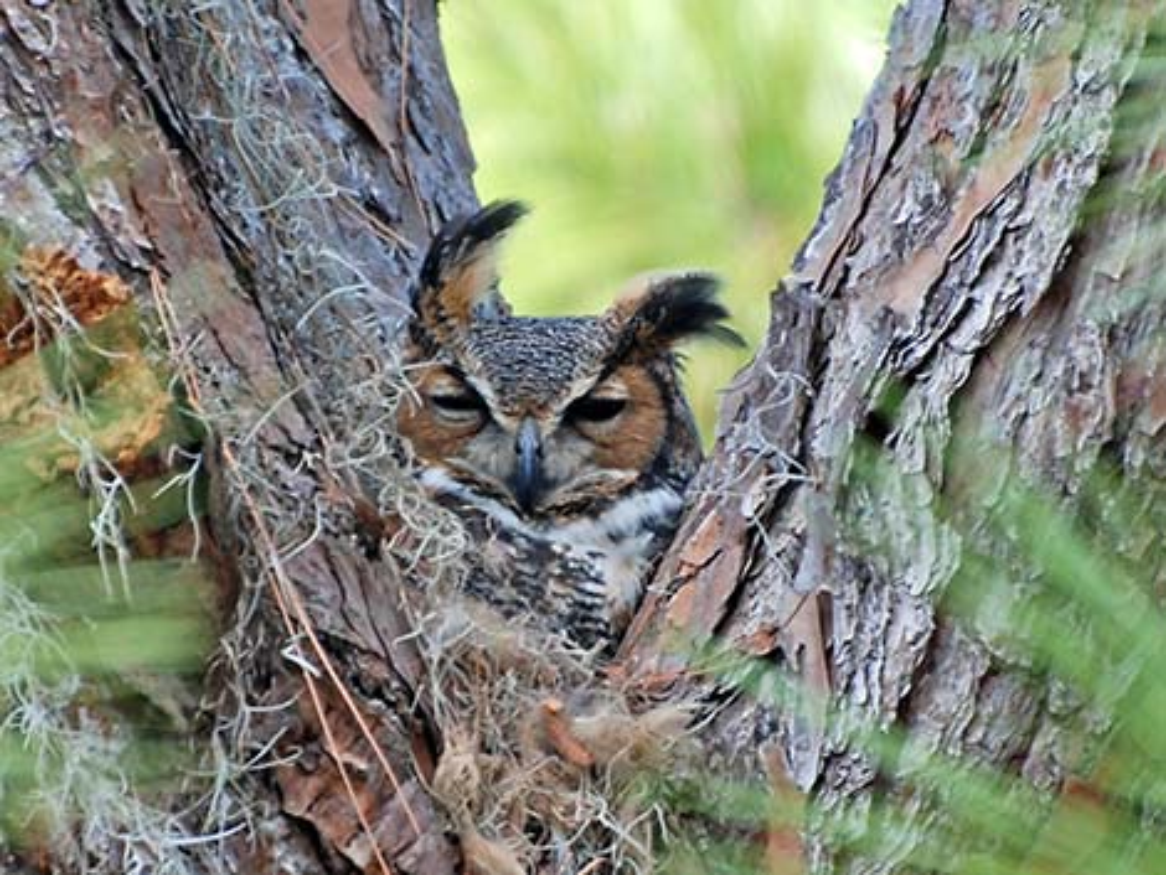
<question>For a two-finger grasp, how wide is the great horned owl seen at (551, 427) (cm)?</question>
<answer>21.0 cm</answer>
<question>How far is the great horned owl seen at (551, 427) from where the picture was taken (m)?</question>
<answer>1.416 m</answer>
